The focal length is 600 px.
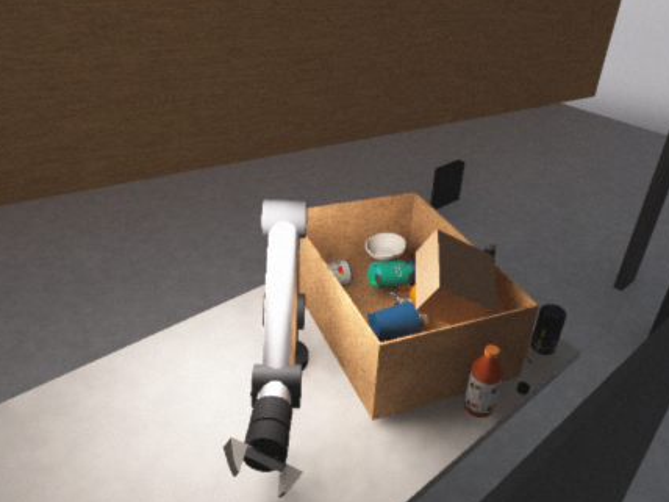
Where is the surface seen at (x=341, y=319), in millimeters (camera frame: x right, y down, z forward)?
(18, 162, 1390)

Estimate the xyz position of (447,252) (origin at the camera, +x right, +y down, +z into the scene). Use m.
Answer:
(0.258, 0.005, 1.344)

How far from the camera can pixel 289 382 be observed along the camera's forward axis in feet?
3.677

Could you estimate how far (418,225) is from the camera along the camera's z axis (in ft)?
5.924

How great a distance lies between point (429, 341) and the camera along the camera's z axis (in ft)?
4.087

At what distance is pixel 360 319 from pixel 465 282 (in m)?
0.247

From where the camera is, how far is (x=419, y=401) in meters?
1.338

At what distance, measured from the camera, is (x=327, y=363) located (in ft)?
4.805

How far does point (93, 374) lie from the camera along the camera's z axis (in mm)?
1415

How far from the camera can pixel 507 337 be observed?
4.392ft

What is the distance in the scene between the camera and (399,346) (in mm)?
1219

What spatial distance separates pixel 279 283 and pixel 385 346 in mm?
251

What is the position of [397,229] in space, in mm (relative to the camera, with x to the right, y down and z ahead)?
(197, -65, 1837)

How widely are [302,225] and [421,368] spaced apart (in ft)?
1.317

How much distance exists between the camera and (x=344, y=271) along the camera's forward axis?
1.698 meters

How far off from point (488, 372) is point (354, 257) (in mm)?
675
